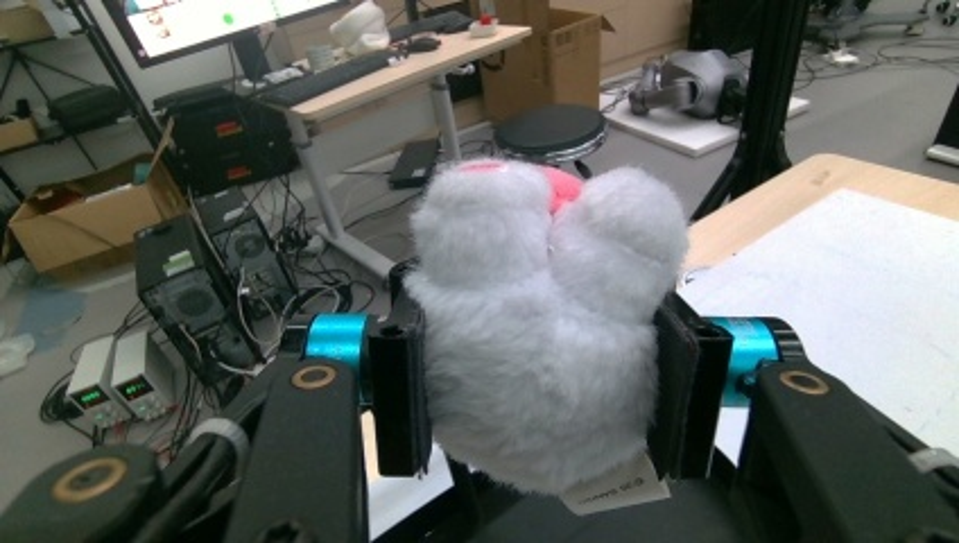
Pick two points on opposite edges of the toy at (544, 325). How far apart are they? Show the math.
True size ≈ 4.0 cm
Opposite edges: (425, 314), (654, 337)
Size in the image = √((654 - 425)² + (337 - 314)²) = 230 px
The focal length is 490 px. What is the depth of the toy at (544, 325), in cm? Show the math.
Distance from the camera = focal length · true size / size in the image = 490 · 4.0 / 230 = 8.5 cm
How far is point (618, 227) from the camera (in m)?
0.082
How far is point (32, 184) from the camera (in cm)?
231.9
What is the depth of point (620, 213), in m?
0.082
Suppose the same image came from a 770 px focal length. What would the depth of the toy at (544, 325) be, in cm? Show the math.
Distance from the camera = focal length · true size / size in the image = 770 · 4.0 / 230 = 13.4 cm
